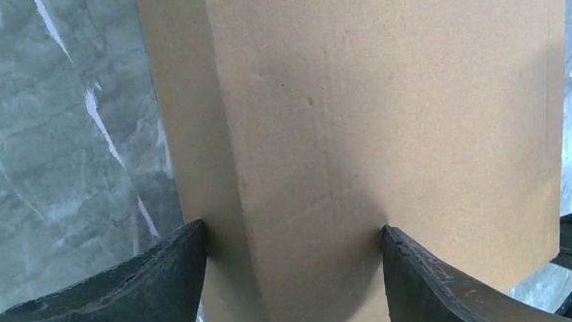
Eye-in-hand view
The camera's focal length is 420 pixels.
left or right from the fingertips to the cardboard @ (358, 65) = right
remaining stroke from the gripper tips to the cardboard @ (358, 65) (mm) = 31
